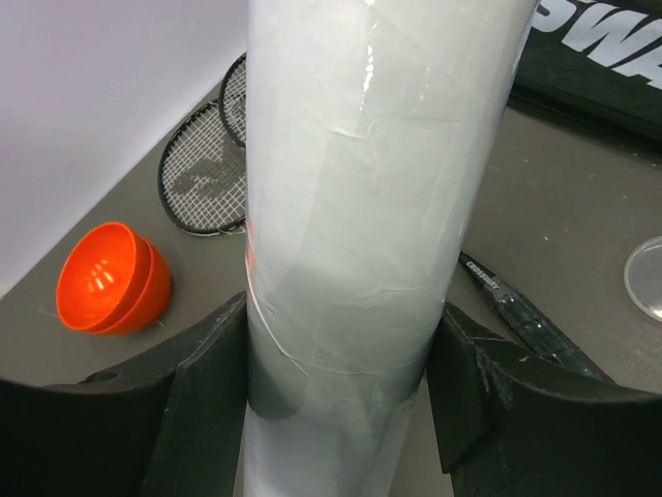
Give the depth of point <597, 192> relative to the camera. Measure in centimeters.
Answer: It's about 32.0 cm away.
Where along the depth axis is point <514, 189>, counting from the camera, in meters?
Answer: 0.349 m, roughly.
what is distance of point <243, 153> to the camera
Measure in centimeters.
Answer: Close to 50.5 cm.
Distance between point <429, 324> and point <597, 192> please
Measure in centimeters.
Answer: My estimate is 28.9 cm.
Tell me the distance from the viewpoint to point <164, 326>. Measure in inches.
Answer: Estimated at 17.4 in.
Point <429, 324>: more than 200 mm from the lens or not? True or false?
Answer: false
